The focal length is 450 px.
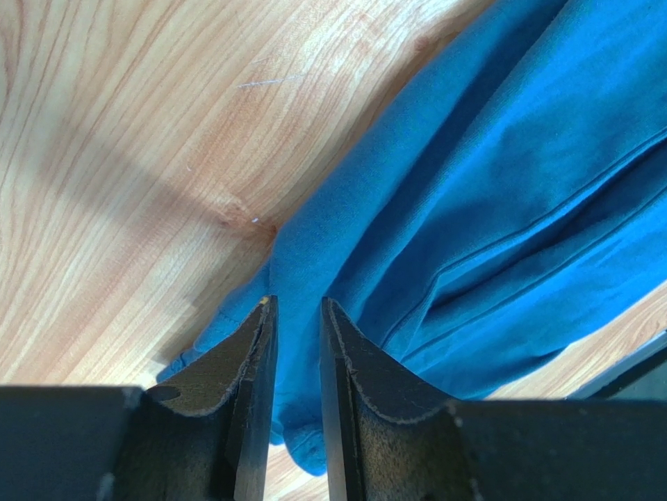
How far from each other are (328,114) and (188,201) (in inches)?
2.40

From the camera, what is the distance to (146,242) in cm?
17.2

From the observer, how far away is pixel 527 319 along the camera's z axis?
0.788ft

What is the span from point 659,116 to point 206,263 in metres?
0.188

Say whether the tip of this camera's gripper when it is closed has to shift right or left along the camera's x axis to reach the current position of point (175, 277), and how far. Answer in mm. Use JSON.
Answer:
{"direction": "left", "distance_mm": 55}

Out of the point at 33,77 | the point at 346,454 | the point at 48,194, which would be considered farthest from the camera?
the point at 48,194

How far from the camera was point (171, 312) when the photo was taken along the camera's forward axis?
0.195 meters

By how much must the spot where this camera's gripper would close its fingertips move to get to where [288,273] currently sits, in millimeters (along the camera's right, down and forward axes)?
(-6, -11, 24)

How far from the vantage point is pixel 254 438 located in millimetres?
77

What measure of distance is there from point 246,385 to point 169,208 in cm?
10.8

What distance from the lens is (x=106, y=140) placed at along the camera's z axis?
0.146 meters

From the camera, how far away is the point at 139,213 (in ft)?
0.538

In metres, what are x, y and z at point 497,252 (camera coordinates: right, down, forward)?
(0.067, 0.001, 0.191)

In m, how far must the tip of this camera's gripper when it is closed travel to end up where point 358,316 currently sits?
0.056

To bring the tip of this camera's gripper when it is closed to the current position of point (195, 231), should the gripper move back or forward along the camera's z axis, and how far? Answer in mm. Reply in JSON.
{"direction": "forward", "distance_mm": 26}

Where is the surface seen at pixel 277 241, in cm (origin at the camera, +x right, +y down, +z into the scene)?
(-2.2, -0.4, 17.3)

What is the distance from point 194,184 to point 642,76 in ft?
0.565

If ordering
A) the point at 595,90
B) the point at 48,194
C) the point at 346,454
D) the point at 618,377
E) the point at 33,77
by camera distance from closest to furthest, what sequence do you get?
the point at 346,454
the point at 33,77
the point at 48,194
the point at 595,90
the point at 618,377

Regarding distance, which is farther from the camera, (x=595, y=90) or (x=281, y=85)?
(x=595, y=90)

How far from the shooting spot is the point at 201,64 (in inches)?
5.56

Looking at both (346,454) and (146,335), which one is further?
(146,335)

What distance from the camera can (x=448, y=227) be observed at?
19.0 cm

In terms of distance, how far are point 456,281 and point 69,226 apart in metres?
0.160

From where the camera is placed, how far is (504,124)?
0.172 meters

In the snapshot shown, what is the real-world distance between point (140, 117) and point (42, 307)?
0.301ft

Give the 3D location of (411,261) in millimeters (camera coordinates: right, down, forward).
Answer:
(33, 5, 194)

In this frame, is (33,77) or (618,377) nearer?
(33,77)
